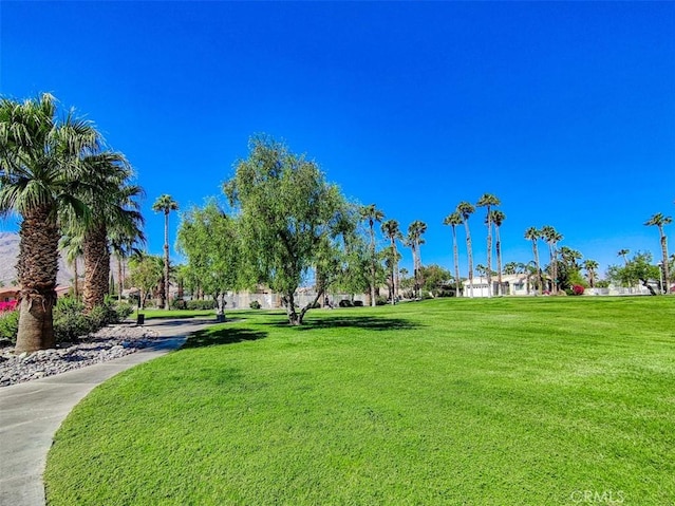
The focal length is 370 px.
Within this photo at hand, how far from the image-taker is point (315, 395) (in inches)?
219

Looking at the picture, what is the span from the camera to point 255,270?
14.4 meters

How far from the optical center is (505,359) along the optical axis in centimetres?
808

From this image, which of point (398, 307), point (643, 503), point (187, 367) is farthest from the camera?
point (398, 307)

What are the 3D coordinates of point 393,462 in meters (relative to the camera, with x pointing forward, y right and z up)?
(3.55, 0.54, -2.01)

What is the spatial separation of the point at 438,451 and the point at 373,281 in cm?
1179

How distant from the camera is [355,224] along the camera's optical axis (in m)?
15.0

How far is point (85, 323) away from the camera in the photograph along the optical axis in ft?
45.1

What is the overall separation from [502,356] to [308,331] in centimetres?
775

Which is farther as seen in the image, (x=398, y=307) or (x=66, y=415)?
(x=398, y=307)

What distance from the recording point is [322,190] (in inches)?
588

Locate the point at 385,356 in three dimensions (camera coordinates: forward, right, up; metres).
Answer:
(8.65, 1.11, -2.43)

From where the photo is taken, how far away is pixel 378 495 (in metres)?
3.08

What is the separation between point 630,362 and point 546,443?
5483 mm

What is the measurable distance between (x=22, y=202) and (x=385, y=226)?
52362mm

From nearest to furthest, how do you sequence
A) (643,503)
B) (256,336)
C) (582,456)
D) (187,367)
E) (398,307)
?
(643,503) → (582,456) → (187,367) → (256,336) → (398,307)

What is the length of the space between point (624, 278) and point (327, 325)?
56.0m

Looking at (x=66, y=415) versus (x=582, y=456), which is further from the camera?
(x=66, y=415)

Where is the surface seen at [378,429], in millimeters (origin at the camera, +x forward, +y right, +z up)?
(4276, 477, -2042)

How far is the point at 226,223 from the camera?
61.6 ft

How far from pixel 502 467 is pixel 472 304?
3280cm

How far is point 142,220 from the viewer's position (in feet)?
66.7

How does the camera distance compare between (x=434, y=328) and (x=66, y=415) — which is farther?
(x=434, y=328)
